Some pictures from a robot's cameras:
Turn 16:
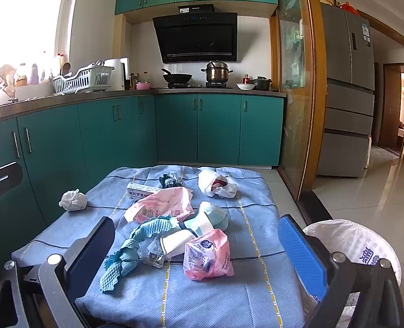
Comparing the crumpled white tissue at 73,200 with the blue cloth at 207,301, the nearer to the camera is the blue cloth.
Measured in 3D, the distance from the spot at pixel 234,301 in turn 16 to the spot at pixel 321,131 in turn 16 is one hundred forty-nine centimetres.
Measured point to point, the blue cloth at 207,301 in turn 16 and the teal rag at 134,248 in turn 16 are fourteen centimetres apart.
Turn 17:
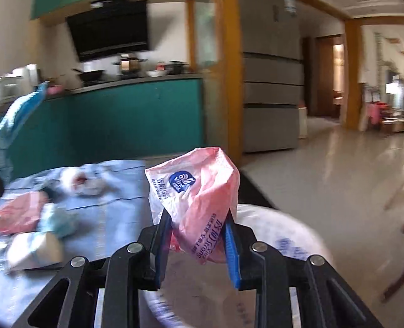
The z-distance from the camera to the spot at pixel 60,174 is forty-seven centimetres.
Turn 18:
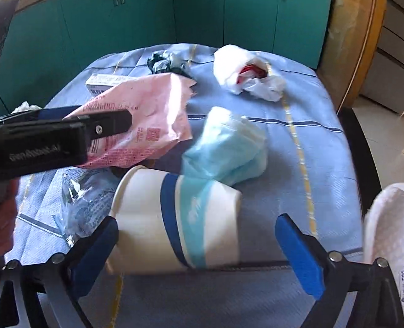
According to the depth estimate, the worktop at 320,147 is twenty centimetres from the camera.
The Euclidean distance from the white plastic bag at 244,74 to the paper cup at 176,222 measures twenty centimetres.
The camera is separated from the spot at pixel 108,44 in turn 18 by seventy-three centimetres.
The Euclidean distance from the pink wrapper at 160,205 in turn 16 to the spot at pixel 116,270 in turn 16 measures fifteen centimetres.
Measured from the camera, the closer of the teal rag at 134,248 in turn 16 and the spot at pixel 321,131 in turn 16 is the teal rag at 134,248 in turn 16.
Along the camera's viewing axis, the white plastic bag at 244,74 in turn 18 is twenty-two centimetres out.
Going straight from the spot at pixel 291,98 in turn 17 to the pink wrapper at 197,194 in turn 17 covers two hundred centimetres.
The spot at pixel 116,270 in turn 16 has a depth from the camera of twenty-five centimetres.
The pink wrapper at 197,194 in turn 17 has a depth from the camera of ten centimetres.
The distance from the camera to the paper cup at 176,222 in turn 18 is eleven centimetres.
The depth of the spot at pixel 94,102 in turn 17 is one hundred fifty-one centimetres.
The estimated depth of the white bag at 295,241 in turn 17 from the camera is thirty-one centimetres.
